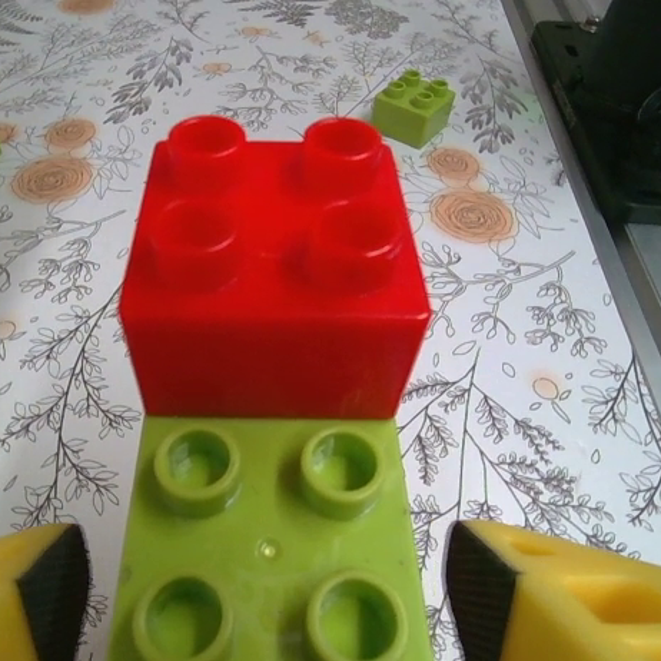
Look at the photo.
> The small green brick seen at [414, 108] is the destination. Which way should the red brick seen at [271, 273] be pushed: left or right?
Right.
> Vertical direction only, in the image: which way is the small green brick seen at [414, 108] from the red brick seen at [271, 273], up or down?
Up.
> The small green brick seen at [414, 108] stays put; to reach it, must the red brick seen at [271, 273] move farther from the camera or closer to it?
Farther.
